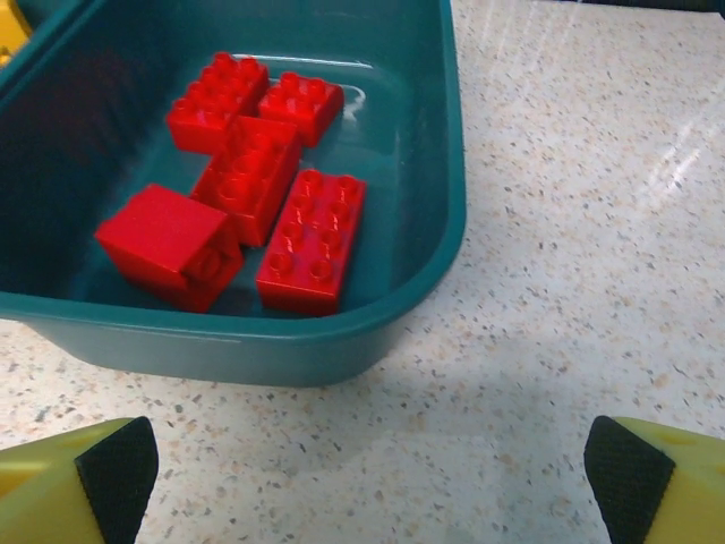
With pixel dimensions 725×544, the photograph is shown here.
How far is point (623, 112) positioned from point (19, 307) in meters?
0.329

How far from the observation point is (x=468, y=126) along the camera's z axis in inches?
10.53

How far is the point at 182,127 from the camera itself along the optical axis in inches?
8.84

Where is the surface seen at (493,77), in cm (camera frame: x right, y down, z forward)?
(8.8, -13.6, 30.2)

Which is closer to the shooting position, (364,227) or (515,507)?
(515,507)

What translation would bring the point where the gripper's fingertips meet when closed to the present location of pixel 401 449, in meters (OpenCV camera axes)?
(0.012, 0.026, 0.063)

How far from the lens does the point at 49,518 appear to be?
0.064 meters

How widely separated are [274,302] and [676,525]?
14.1 cm

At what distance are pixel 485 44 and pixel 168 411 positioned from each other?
32.2cm

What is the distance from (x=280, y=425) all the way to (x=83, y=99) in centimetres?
16.2

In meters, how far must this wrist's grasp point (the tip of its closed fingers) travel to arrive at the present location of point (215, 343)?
0.050

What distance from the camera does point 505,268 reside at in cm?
20.5

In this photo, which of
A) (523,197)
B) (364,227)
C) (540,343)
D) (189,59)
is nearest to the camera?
(540,343)

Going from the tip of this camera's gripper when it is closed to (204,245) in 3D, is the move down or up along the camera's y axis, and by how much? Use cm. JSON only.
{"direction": "up", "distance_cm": 4.6}

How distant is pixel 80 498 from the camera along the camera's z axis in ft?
0.231

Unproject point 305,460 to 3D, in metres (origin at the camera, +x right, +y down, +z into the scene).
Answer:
(-0.020, 0.063, 0.152)

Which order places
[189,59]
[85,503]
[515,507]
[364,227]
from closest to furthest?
[85,503]
[515,507]
[364,227]
[189,59]

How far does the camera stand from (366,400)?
0.542 feet

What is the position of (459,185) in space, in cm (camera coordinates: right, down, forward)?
(3.0, -2.8, 13.8)

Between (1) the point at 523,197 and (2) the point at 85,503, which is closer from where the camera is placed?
(2) the point at 85,503

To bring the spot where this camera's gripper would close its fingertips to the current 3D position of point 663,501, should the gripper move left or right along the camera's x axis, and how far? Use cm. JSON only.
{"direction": "right", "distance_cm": 4.7}

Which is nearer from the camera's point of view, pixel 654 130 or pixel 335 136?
pixel 335 136

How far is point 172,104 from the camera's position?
0.252 m

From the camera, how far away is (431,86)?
201 millimetres

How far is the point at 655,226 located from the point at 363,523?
0.202 meters

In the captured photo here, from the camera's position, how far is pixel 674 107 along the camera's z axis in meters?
0.292

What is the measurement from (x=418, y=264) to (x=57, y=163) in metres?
0.150
